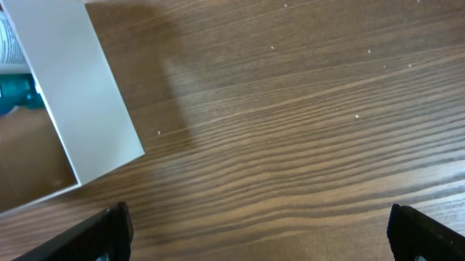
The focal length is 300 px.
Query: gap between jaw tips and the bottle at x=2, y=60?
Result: 26.9 centimetres
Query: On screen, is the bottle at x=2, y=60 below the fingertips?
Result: no
